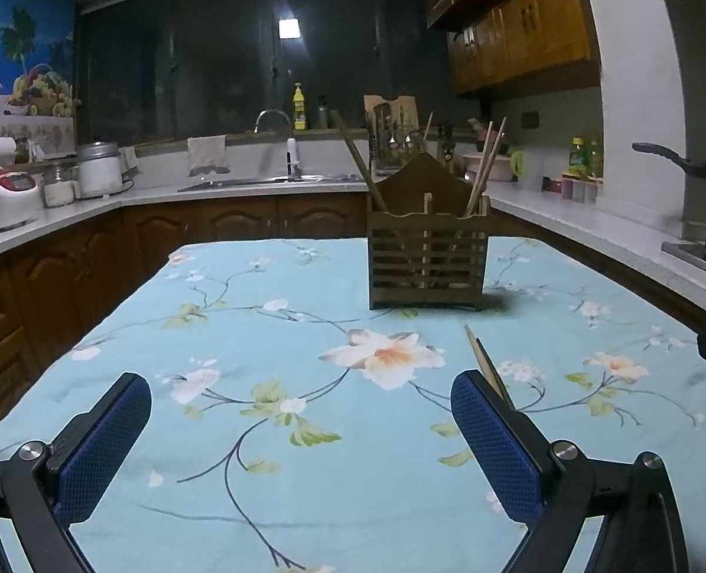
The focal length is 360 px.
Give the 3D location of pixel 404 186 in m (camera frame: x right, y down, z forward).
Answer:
(0.068, -0.126, 0.451)

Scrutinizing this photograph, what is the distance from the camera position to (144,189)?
1658mm

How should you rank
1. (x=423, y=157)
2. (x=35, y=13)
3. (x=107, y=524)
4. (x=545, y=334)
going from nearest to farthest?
(x=107, y=524)
(x=545, y=334)
(x=423, y=157)
(x=35, y=13)

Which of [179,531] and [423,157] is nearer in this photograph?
[179,531]

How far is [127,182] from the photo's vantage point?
1744 mm

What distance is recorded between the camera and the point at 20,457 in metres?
0.05

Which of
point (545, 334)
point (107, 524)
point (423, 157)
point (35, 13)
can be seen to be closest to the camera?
point (107, 524)

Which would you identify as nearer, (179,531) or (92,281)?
(179,531)

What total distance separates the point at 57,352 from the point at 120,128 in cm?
160.2

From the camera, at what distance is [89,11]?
1421 mm

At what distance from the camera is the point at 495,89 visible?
1.52 metres

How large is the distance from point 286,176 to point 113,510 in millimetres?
1882

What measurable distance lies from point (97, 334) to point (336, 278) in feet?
1.11

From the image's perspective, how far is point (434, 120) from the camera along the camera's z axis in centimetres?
195.2

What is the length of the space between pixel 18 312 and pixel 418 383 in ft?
3.56

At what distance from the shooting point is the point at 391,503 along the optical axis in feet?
0.60

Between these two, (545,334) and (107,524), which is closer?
(107,524)

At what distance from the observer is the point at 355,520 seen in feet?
0.56

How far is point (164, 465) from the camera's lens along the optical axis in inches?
7.57

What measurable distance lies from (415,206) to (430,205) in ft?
0.20

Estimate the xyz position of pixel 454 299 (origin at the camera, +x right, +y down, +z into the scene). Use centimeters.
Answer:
(12.5, 1.6, 43.5)

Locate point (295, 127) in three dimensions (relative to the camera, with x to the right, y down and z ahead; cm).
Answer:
(-28.9, -85.4, 180.5)

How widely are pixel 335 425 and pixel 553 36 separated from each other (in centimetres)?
132.3
